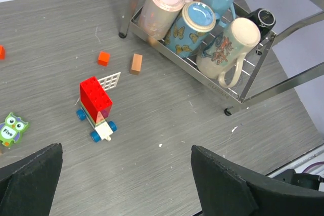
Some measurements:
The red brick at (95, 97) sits 263 millimeters from the gripper's fingertips.
